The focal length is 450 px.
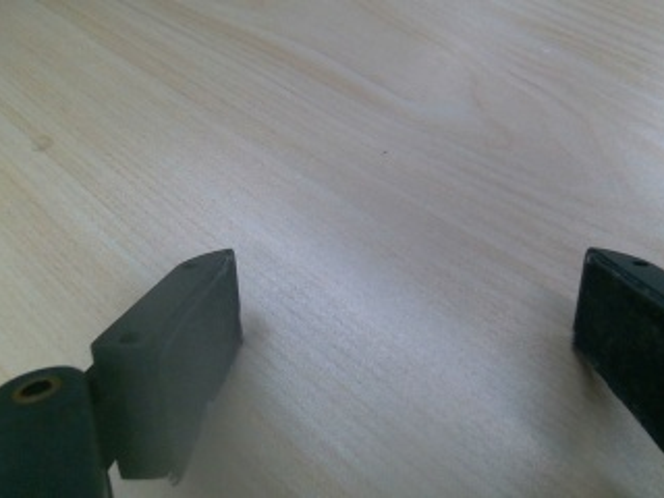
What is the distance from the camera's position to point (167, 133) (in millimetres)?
140

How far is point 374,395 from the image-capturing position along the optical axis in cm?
9.8

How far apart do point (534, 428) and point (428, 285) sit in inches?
1.53

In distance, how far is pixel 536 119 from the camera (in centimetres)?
13.2

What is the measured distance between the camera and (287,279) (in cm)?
11.3

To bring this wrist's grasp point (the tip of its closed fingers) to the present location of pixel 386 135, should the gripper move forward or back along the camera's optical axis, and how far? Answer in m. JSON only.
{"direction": "forward", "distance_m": 0.022}

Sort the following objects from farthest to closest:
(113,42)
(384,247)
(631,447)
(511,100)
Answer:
(113,42), (511,100), (384,247), (631,447)

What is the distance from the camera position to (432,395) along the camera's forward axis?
97mm

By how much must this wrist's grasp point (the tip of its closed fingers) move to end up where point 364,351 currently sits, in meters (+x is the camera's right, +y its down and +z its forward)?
(-0.011, 0.017, -0.009)

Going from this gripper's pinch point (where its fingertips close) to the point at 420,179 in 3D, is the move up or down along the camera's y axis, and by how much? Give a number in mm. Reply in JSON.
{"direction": "up", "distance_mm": 26}

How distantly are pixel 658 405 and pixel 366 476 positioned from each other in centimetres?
5.5

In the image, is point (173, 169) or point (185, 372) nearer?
point (185, 372)

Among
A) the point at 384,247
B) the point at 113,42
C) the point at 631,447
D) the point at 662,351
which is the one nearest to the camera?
the point at 662,351

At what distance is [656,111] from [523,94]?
0.041 metres

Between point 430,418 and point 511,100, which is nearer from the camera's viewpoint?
point 430,418

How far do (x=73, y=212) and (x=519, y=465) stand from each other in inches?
5.01

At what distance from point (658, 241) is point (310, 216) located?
9.1 cm

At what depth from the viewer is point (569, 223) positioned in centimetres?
11.4

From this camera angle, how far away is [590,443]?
0.089m

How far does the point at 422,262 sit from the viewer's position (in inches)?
4.42

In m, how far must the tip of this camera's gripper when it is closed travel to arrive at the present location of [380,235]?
0.013

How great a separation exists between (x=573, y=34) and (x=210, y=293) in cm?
15.1

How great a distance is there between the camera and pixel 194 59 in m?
0.156

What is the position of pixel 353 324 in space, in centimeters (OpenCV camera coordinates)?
(0.5, 1.8, 10.6)

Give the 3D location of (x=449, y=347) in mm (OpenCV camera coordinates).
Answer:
(27, 23, 101)

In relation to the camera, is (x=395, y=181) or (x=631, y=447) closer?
(x=631, y=447)

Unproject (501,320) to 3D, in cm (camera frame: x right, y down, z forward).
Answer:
(4.0, 1.7, 10.3)
